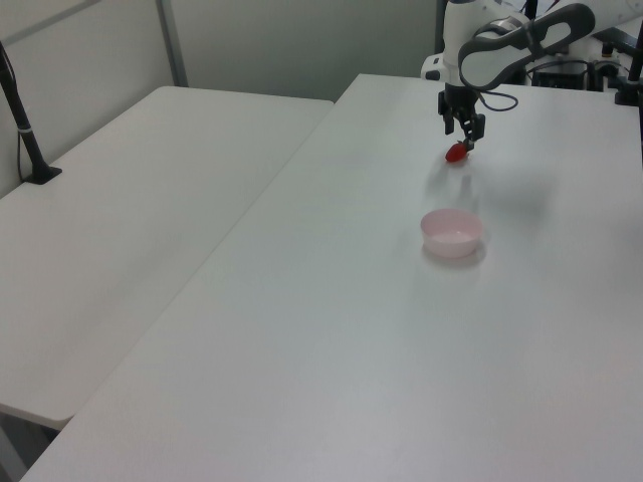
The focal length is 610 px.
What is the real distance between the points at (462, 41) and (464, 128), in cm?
21.2
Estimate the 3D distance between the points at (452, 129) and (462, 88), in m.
0.171
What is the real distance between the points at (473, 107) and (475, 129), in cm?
4.6
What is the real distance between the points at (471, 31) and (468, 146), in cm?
28.2
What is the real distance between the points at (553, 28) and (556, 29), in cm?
0.5
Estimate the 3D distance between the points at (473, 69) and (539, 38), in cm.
12.8
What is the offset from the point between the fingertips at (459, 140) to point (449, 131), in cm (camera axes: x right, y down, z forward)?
-1.9, -2.5, 2.1
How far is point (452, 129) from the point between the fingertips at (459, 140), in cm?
3.8
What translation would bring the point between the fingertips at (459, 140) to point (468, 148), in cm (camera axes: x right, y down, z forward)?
1.2, 2.5, -3.7
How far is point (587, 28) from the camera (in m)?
1.003
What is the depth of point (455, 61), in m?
1.250
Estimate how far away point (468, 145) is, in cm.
139.5
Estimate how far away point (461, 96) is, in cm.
130.9
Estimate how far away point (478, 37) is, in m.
1.136
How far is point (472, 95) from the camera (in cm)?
131.1
